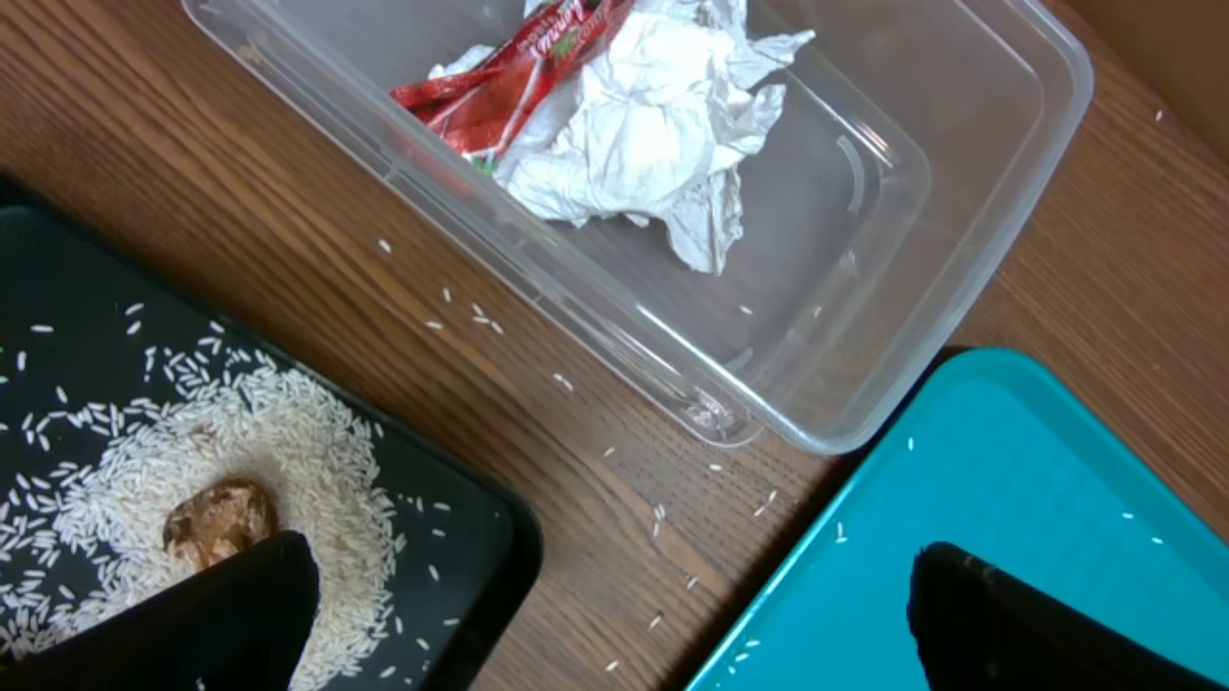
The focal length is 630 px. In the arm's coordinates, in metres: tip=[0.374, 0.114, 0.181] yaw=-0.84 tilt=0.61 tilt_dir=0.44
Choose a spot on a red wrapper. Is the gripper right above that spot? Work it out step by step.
Red wrapper: at (475, 118)
Where the gripper would land: (530, 475)
Error right in the image ≈ -0.029 m
Error up in the image ≈ 0.146 m
Image right, in the arm's axes = (cos(yaw), sin(yaw)) = (cos(-0.84), sin(-0.84)) = (0.667, -0.745)
Image up, in the arm's axes = (-sin(yaw), cos(yaw)) = (0.745, 0.667)
Move = error right * image right + error up * image up = -0.029 * (0.667, -0.745) + 0.146 * (0.745, 0.667) = (0.089, 0.119) m
Target = tip + move = (0.374, 0.114) + (0.089, 0.119) = (0.463, 0.233) m
Distance to move = sqrt(0.089^2 + 0.119^2) = 0.149 m
Lined up (within 0.02 m)? 0.149 >= 0.02, so no
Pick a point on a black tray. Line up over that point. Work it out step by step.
Black tray: at (70, 286)
Where the gripper would land: (530, 475)
Error right in the image ≈ -0.188 m
Error up in the image ≈ 0.075 m
Image right, in the arm's axes = (cos(yaw), sin(yaw)) = (cos(-0.84), sin(-0.84)) = (0.667, -0.745)
Image up, in the arm's axes = (-sin(yaw), cos(yaw)) = (0.745, 0.667)
Move = error right * image right + error up * image up = -0.188 * (0.667, -0.745) + 0.075 * (0.745, 0.667) = (-0.070, 0.190) m
Target = tip + move = (0.374, 0.114) + (-0.070, 0.190) = (0.304, 0.304) m
Distance to move = sqrt((-0.070)^2 + 0.190^2) = 0.202 m
Lined up before the move (within 0.02 m)? 0.202 >= 0.02, so no
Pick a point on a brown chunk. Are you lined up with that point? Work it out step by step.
Brown chunk: at (223, 519)
Where the gripper would land: (530, 475)
Error right in the image ≈ -0.119 m
Error up in the image ≈ -0.016 m
Image right, in the arm's axes = (cos(yaw), sin(yaw)) = (cos(-0.84), sin(-0.84)) = (0.667, -0.745)
Image up, in the arm's axes = (-sin(yaw), cos(yaw)) = (0.745, 0.667)
Move = error right * image right + error up * image up = -0.119 * (0.667, -0.745) + (-0.016) * (0.745, 0.667) = (-0.091, 0.078) m
Target = tip + move = (0.374, 0.114) + (-0.091, 0.078) = (0.283, 0.192) m
Distance to move = sqrt((-0.091)^2 + 0.078^2) = 0.120 m
Lined up (within 0.02 m)? 0.120 >= 0.02, so no
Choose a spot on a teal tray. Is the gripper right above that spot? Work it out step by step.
Teal tray: at (995, 473)
Where the gripper would land: (530, 475)
Error right in the image ≈ 0.234 m
Error up in the image ≈ -0.001 m
Image right, in the arm's axes = (cos(yaw), sin(yaw)) = (cos(-0.84), sin(-0.84)) = (0.667, -0.745)
Image up, in the arm's axes = (-sin(yaw), cos(yaw)) = (0.745, 0.667)
Move = error right * image right + error up * image up = 0.234 * (0.667, -0.745) + (-0.001) * (0.745, 0.667) = (0.155, -0.175) m
Target = tip + move = (0.374, 0.114) + (0.155, -0.175) = (0.529, -0.061) m
Distance to move = sqrt(0.155^2 + (-0.175)^2) = 0.234 m
Lined up (within 0.02 m)? 0.234 >= 0.02, so no
